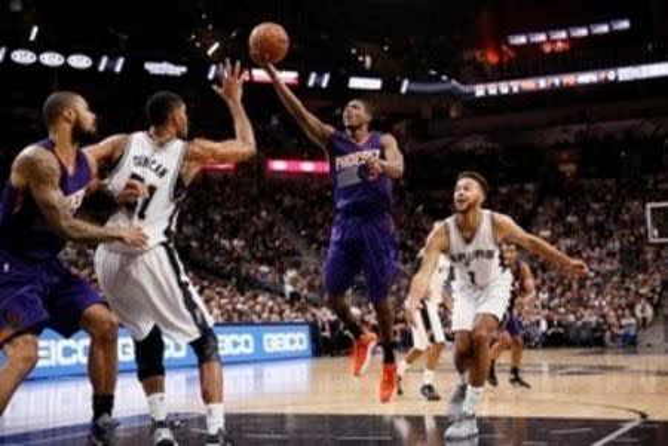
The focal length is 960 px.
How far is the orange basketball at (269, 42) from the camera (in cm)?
657.8
